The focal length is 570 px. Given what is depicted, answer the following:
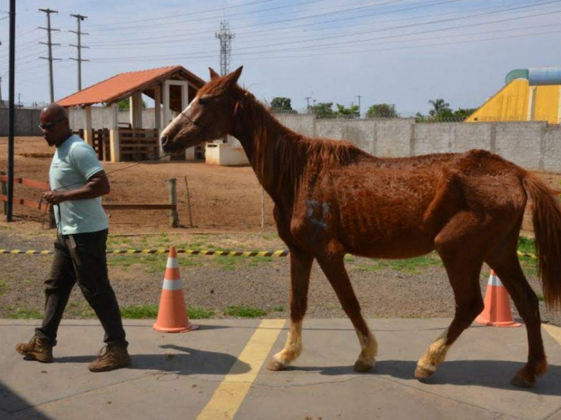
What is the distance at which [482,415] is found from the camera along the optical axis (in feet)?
11.8

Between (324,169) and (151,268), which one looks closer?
(324,169)

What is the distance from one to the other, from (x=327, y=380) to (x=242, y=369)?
677 mm

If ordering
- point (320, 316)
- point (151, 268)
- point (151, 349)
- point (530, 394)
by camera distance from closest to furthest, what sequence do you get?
point (530, 394)
point (151, 349)
point (320, 316)
point (151, 268)

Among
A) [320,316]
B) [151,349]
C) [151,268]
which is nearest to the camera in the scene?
[151,349]

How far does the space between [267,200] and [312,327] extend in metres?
12.5

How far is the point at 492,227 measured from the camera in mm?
3855

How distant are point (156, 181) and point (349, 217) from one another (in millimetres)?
17018

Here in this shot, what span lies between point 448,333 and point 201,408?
71.4 inches

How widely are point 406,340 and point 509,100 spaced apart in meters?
42.7

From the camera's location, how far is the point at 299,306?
14.9 ft

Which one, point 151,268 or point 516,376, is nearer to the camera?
point 516,376

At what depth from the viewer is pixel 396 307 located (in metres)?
6.30

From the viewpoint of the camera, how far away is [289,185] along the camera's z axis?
449 centimetres

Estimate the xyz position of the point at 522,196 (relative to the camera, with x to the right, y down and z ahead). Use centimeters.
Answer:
(167, -9, 391)

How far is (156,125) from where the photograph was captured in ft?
94.7

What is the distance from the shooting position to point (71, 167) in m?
4.36

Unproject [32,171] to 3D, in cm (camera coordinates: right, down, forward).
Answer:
(-905, -139, 2082)

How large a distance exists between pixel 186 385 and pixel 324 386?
3.25 ft

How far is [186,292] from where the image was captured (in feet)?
22.6

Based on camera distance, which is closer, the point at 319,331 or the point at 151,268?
the point at 319,331

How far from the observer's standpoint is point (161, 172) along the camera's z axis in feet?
75.1

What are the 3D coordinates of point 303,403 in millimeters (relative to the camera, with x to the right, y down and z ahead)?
(151, 1295, 3788)
